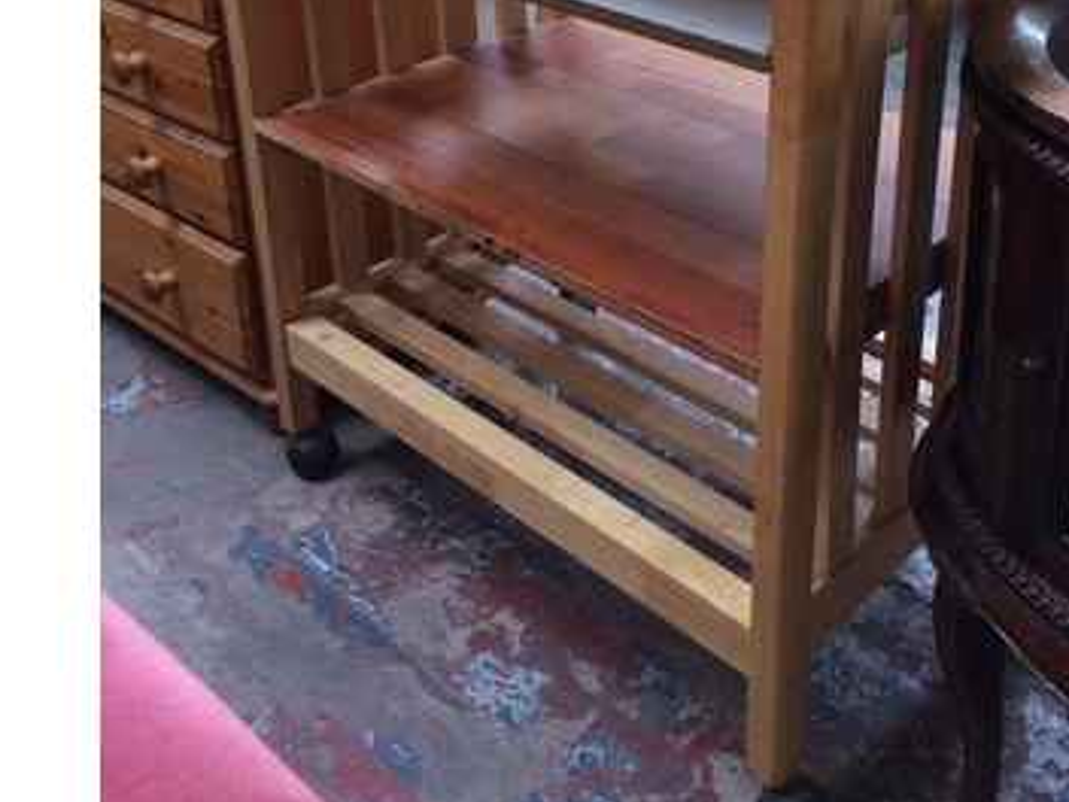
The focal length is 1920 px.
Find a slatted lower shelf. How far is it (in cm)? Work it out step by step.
Location: (560, 426)
Opposite edges: (329, 293), (894, 560)
Size in pixels = √((894 − 329)² + (560 − 293)²) = 625 px
True size ≈ 69.0 cm
Depth = focal length × true size ÷ size in pixels = 1920 × 69.0 ÷ 625 = 212.0 cm
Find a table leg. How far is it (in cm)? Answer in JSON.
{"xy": [794, 308], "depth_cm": 160.5}
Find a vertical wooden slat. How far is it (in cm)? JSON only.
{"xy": [851, 235], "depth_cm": 166.6}
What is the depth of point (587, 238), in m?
1.867
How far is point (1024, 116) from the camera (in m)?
1.396
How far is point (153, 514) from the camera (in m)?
2.194
